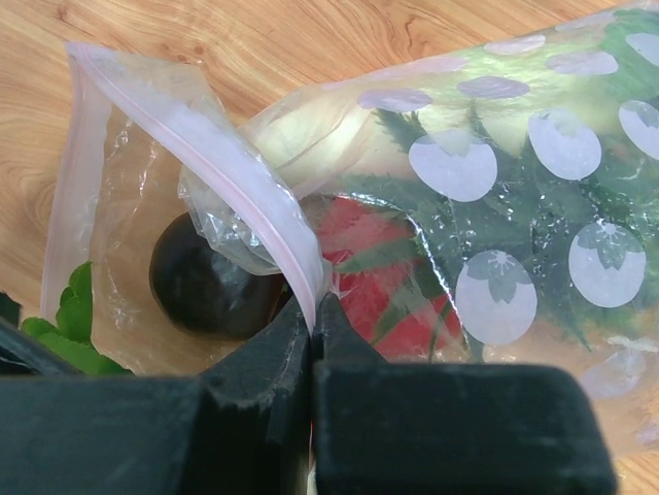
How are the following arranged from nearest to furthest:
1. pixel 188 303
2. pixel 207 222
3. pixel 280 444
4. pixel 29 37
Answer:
1. pixel 280 444
2. pixel 207 222
3. pixel 188 303
4. pixel 29 37

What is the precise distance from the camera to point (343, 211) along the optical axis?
0.152 metres

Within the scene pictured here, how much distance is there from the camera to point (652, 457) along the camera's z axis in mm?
235

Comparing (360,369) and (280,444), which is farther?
(280,444)

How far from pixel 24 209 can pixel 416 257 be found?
200 millimetres

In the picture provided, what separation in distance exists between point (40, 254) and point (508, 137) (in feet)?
0.725

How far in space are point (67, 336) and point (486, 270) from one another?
16.0cm

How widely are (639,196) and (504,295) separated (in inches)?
2.58

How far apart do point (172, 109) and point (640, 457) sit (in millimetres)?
284

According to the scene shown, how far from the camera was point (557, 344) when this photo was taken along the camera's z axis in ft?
0.482

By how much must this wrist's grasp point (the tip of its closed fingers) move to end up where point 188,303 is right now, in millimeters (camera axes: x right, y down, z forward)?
(-53, 6, 31)

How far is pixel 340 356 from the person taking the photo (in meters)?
0.089

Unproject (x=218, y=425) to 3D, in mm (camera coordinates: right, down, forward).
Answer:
(-10, 17, 41)

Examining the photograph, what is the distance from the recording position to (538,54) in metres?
0.194

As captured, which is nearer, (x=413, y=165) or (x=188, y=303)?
(x=413, y=165)

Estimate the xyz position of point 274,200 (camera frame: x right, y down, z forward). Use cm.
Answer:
(-1.6, -1.3, 12.6)

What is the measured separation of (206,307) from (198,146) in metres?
0.076

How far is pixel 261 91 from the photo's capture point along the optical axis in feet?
0.830

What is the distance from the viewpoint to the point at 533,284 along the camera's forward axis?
0.146 metres

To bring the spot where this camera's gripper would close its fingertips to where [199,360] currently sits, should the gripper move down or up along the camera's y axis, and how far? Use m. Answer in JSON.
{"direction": "down", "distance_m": 0.039}

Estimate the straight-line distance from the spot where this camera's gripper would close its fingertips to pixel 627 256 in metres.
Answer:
0.109

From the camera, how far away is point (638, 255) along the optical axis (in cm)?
15.2

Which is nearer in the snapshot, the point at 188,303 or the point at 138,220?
the point at 188,303

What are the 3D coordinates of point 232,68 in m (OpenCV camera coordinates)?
(-0.056, -0.103, 0.254)

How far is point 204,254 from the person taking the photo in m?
0.179

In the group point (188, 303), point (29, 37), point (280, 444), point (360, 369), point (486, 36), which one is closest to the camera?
point (360, 369)

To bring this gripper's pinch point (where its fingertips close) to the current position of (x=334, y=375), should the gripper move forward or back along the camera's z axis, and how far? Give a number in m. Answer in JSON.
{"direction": "back", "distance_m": 0.115}
